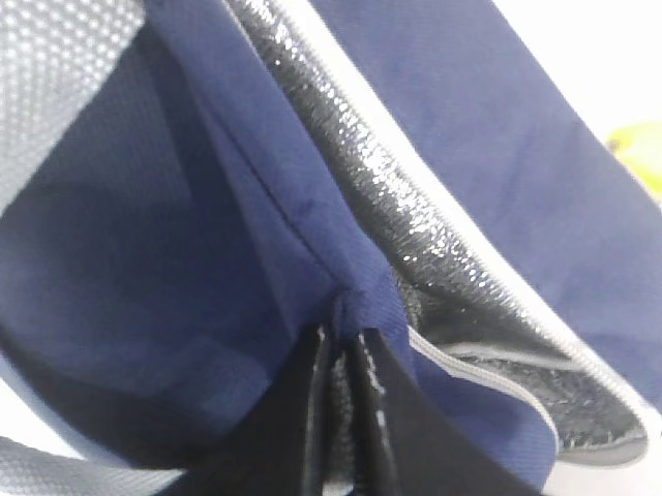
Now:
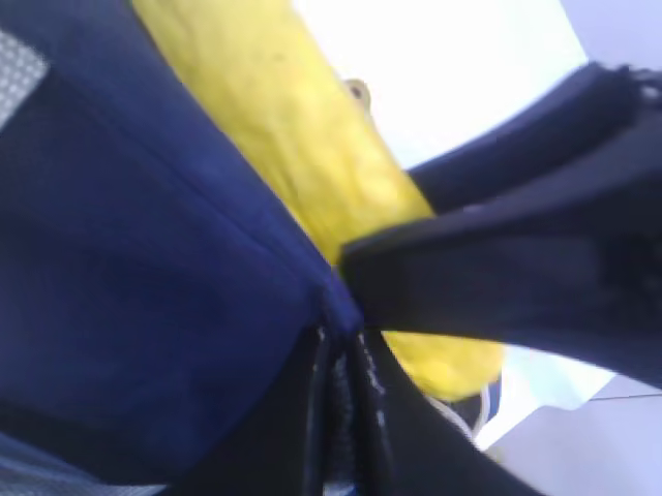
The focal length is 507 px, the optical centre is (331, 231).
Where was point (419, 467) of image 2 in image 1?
on the gripper
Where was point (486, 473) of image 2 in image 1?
on the gripper
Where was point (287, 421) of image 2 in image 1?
on the gripper
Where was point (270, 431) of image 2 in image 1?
on the gripper
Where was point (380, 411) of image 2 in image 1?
on the gripper
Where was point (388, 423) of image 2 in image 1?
on the gripper
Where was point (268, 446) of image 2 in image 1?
on the gripper
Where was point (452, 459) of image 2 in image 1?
on the gripper
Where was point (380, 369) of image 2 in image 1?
on the gripper
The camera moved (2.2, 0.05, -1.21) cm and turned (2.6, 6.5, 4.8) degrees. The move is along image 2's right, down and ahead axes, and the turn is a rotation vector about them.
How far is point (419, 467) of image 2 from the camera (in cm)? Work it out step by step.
Match in image 1: it moves with the camera, so can't triangulate
Depth ≈ 7.1 cm
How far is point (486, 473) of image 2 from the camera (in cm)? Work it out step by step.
Match in image 1: it moves with the camera, so can't triangulate
Depth ≈ 6.9 cm
